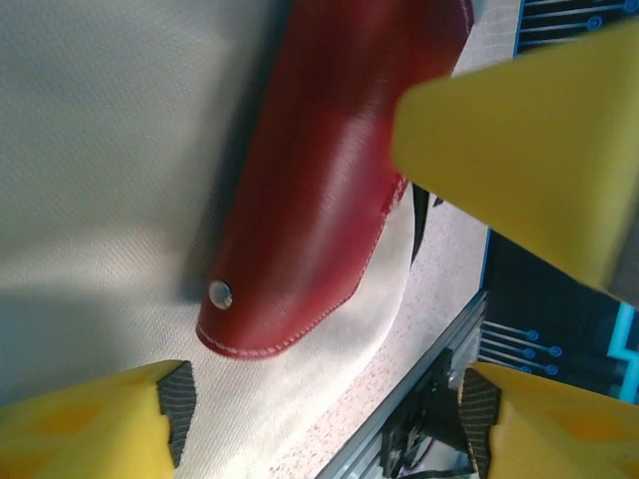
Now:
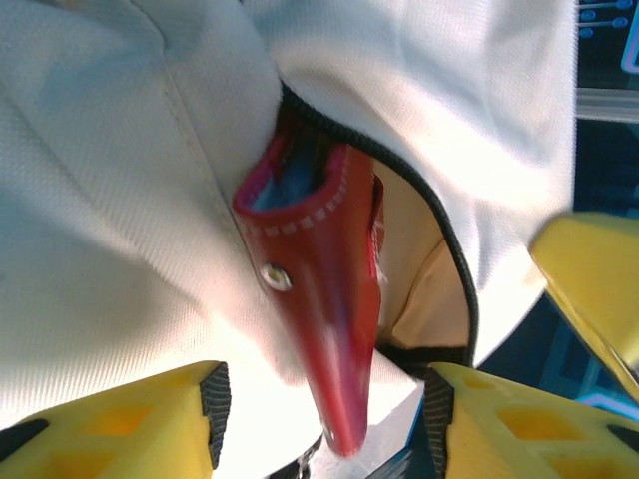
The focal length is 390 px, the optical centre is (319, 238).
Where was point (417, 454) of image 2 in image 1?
[494, 293]
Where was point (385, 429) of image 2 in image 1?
[454, 279]
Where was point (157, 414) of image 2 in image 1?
on the gripper
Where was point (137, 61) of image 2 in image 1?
out of view
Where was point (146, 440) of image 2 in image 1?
on the gripper
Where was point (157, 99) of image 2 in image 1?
out of view
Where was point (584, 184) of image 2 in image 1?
out of view
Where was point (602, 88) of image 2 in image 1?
out of view
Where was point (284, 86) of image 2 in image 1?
out of view
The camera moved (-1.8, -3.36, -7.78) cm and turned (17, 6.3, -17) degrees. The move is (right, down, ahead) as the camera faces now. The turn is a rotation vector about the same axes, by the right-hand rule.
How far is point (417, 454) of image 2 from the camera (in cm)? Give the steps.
In image 1: (494, 293)
Lens distortion: small
Without the rotation = (494, 293) rotated by (-17, -6.3, 17) degrees = (418, 461)
Parallax in y = 461 - 454 = 7 px, too small to triangulate
Estimated depth: about 74.5 cm
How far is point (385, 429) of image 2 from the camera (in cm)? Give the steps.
In image 1: (454, 279)
Lens distortion: small
Without the rotation = (454, 279) rotated by (-17, -6.3, 17) degrees = (381, 434)
Parallax in y = 434 - 429 = 5 px, too small to triangulate
Estimated depth: about 56.9 cm
